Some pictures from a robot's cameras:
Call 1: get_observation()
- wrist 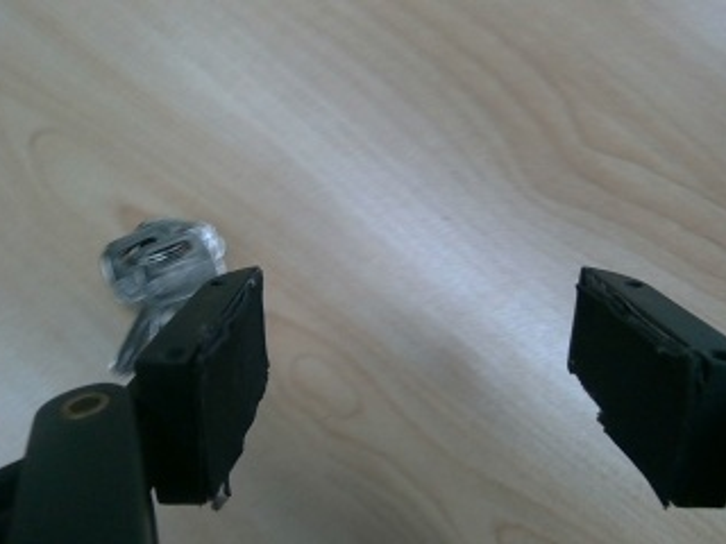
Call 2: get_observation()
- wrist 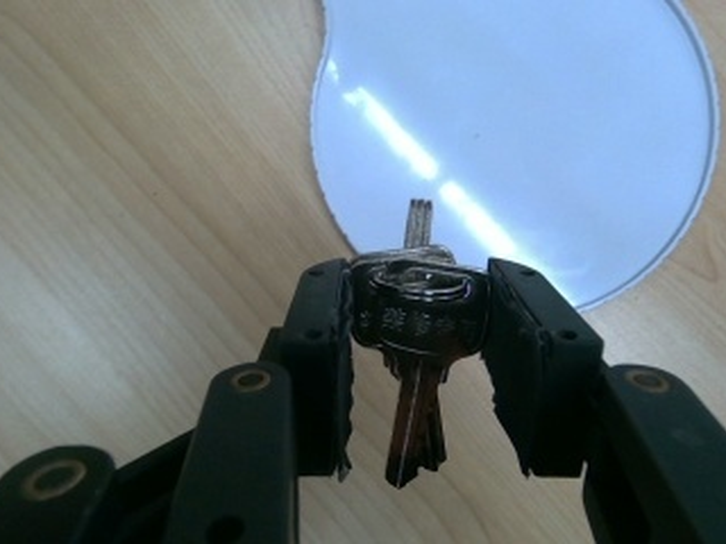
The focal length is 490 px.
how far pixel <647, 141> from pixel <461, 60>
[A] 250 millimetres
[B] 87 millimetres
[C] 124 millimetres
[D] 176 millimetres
B
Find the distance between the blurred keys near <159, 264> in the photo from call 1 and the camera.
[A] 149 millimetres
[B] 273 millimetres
A
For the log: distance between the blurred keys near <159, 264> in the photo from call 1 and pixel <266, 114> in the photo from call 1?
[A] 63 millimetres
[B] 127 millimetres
A
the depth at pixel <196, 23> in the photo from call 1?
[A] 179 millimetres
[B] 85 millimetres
A
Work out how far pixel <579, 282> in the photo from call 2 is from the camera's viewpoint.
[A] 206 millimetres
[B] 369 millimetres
A
